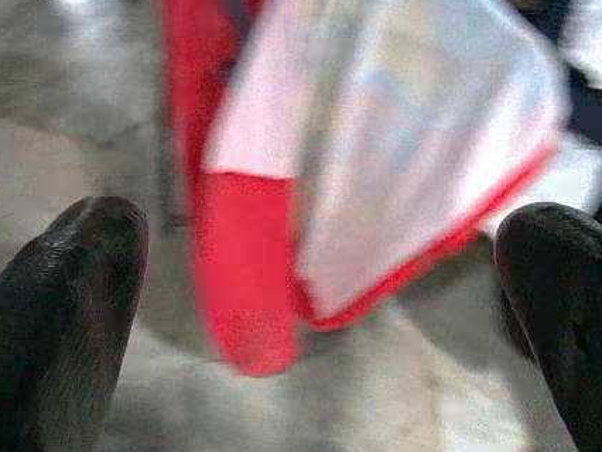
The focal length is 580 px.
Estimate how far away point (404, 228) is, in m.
0.451
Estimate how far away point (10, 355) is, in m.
0.058
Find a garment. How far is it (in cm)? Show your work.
Position in the image: (378, 33)
Endpoints: (228, 93), (519, 188)
Size in pixels = sqrt((519 - 228)^2 + (188 - 93)^2) = 306 px
Actual size: about 23.0 cm
Distance from the camera = focal length * actual size / size in pixels = 580 * 23.0 / 306 = 43.6 cm
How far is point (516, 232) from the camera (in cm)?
9.6
